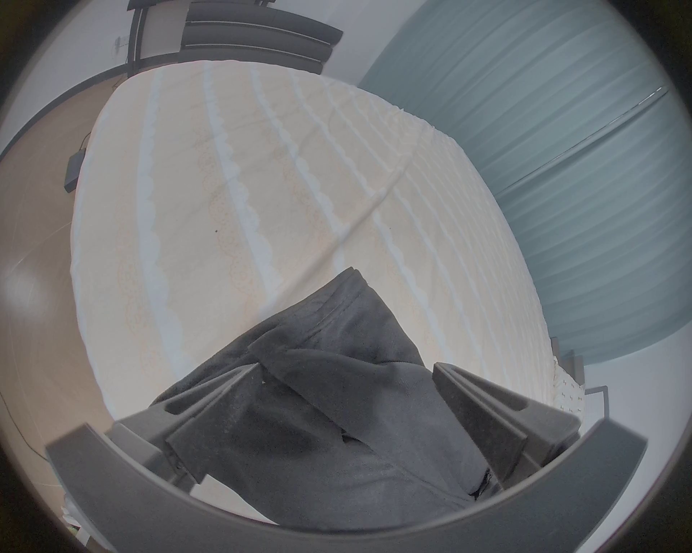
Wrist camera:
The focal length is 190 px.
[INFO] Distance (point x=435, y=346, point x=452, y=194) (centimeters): 38.9
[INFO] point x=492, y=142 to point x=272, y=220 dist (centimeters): 161.3
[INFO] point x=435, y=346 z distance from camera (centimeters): 19.5
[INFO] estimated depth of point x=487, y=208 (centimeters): 61.8
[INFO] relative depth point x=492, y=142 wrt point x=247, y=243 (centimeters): 78.7
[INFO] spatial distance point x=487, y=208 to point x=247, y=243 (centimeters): 85.1
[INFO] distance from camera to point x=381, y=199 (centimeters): 23.1
